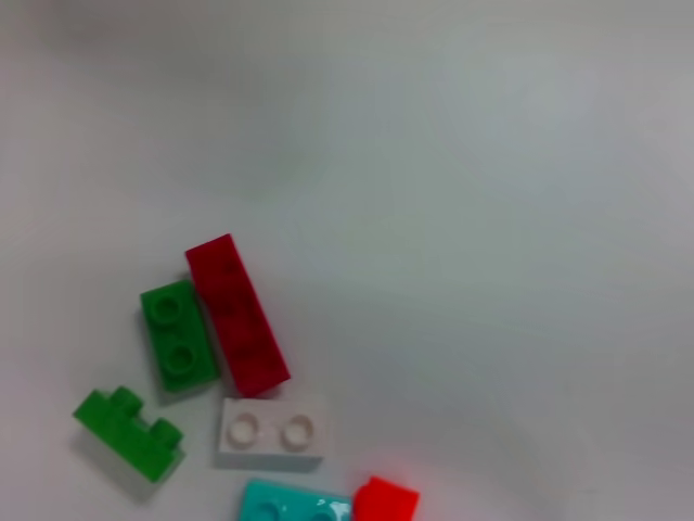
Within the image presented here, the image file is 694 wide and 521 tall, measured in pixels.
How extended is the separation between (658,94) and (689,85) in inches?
0.45

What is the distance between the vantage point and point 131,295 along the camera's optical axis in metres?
0.206

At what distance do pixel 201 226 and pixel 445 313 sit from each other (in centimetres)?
8.2

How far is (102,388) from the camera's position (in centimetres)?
19.9

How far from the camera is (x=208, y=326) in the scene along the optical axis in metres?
0.201

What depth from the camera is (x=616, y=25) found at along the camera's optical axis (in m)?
0.229

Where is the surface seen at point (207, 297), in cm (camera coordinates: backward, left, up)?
(-19.6, 3.9, -1.0)

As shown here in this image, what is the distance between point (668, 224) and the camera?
0.701 ft

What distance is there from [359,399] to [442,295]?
1.63 inches

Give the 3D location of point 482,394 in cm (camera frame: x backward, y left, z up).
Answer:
(-20.1, -4.3, -3.9)

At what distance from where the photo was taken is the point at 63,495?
19.3 centimetres

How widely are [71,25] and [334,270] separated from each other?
122 mm

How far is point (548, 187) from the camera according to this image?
0.216m

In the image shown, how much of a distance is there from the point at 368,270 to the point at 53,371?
100 millimetres

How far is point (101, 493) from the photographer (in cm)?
19.3

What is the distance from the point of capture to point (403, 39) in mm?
226

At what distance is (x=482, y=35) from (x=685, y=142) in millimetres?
76

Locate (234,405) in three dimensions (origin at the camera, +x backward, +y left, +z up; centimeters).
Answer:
(-19.0, 3.0, -4.0)
